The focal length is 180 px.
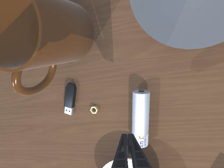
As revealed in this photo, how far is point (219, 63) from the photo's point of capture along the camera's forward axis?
0.647ft

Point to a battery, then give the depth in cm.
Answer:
[141,116], 21.7 cm

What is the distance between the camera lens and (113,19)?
225 mm

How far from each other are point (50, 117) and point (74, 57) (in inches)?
4.74

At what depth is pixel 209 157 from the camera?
22.1cm

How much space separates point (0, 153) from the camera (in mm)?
348

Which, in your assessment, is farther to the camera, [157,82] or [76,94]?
[76,94]

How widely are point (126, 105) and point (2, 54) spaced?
15.4 centimetres

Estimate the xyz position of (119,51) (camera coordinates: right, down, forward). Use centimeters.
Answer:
(0.9, -4.1, 23.1)

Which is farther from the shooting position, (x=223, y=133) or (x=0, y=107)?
(x=0, y=107)

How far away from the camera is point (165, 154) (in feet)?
0.783

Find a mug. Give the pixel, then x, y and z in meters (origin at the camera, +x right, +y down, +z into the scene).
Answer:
(54, 41), at (-0.052, -0.038, 0.164)

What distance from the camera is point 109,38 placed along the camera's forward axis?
0.758ft

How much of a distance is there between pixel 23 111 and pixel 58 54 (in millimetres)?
175

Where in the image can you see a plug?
(70, 98)

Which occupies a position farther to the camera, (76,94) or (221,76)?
(76,94)

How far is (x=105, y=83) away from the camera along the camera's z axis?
0.246 meters

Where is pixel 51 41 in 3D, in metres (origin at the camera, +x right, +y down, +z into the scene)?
(-0.053, -0.038, 0.160)

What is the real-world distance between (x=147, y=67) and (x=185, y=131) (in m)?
0.092

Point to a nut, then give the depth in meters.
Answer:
(92,110), 0.259 meters

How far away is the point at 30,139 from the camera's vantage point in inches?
12.37
